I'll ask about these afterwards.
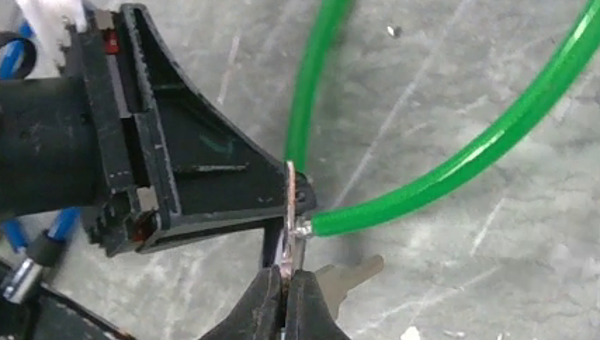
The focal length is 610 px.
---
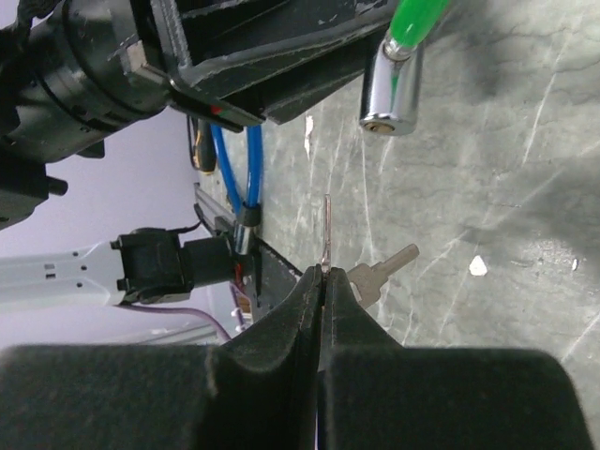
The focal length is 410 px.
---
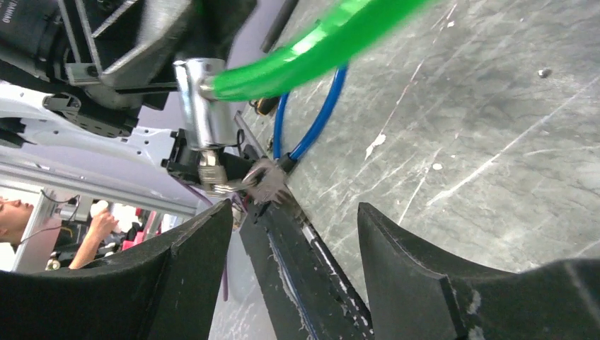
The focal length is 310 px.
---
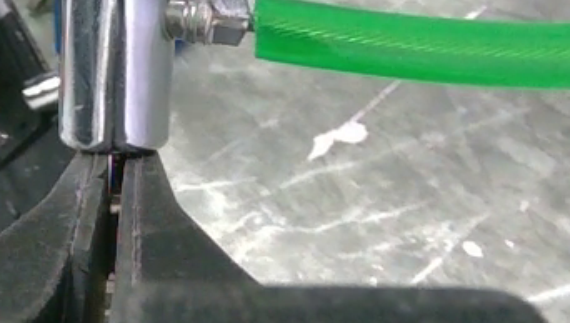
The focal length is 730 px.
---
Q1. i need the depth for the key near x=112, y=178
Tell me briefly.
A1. About 12.0 cm from the camera.

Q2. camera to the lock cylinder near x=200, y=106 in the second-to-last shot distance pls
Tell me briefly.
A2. Its depth is about 13.7 cm.

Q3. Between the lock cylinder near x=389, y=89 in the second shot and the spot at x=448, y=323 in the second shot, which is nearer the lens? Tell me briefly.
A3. The lock cylinder near x=389, y=89 in the second shot is the nearer one.

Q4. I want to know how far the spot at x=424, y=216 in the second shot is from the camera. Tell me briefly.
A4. It's roughly 19.6 cm from the lens.

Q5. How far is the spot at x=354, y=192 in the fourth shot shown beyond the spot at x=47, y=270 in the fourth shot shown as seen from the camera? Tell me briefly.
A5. That's about 29.4 cm.

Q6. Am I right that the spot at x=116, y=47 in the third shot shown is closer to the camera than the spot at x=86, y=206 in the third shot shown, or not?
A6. yes

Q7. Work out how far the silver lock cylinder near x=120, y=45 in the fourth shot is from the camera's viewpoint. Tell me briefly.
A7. I'd estimate 12.5 cm.

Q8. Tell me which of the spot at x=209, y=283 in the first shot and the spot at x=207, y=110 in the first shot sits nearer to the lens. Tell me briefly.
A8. The closer one is the spot at x=207, y=110 in the first shot.

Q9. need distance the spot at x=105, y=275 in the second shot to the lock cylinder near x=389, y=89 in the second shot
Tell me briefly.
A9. I get 41.3 cm.

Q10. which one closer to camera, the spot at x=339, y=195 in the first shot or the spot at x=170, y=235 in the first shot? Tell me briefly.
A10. It's the spot at x=170, y=235 in the first shot.

